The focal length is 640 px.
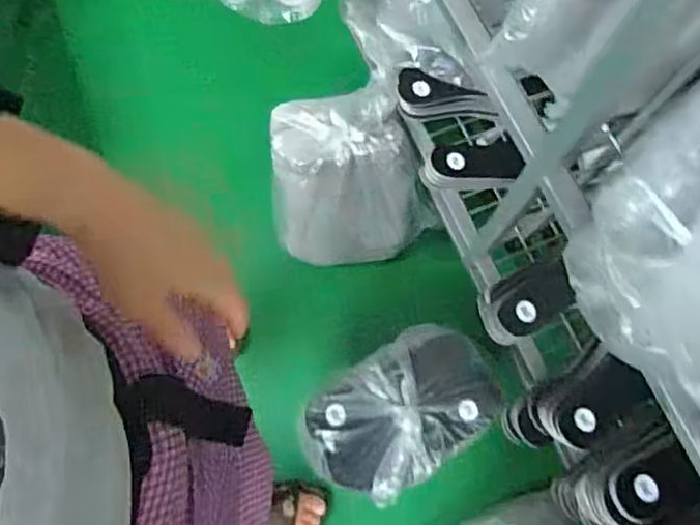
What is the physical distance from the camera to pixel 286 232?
1124 millimetres

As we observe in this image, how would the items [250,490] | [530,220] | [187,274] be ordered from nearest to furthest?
[187,274]
[250,490]
[530,220]

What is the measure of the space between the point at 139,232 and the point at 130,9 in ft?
4.53

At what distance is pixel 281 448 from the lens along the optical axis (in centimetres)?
115.2

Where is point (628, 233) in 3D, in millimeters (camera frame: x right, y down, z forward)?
(189, -22, 438)

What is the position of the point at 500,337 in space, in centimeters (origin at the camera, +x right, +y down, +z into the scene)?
(20.8, 9.6, 90.7)

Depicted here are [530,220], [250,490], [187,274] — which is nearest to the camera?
[187,274]

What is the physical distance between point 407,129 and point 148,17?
0.87m

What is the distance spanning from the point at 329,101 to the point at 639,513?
0.70 metres

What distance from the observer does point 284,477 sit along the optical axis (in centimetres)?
112.9

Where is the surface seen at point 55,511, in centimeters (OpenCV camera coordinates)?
(-11.4, 9.4, 26.6)

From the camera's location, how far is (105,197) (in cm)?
34.4

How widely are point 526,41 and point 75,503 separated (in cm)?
52.2

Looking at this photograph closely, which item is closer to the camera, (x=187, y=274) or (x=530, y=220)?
(x=187, y=274)

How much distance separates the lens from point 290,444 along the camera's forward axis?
1.16 m

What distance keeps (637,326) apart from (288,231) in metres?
0.70

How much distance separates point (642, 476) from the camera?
2.564ft

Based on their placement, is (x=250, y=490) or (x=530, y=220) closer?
(x=250, y=490)

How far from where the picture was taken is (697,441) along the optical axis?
0.57 meters

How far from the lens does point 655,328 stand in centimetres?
50.1

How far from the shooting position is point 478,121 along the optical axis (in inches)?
41.61

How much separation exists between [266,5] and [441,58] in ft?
0.99
